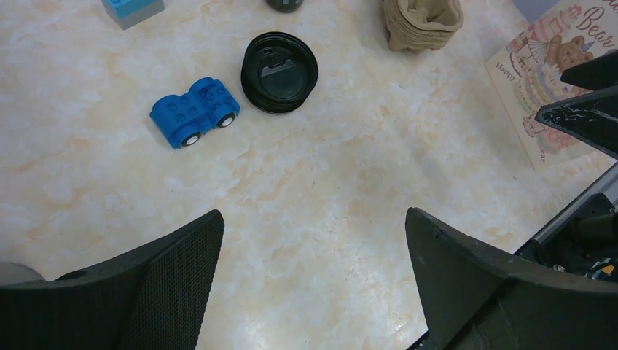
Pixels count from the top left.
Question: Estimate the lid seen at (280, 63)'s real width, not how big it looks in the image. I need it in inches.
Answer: That'd be about 4 in.

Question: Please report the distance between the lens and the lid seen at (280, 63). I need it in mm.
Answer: Maybe 397 mm.

